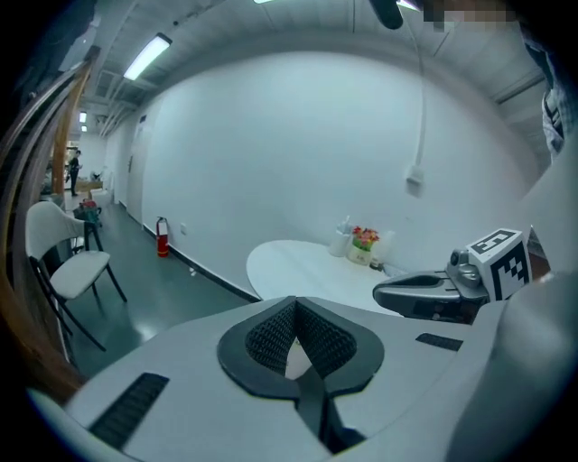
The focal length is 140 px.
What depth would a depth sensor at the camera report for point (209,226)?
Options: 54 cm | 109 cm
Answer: 109 cm
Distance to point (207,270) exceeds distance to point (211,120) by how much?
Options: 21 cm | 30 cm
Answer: 30 cm
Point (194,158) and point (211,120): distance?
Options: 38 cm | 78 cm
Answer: 38 cm
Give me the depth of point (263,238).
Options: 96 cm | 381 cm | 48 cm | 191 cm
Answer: 96 cm
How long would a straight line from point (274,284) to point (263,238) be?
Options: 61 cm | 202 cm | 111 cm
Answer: 61 cm
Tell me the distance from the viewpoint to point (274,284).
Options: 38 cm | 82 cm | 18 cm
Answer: 38 cm
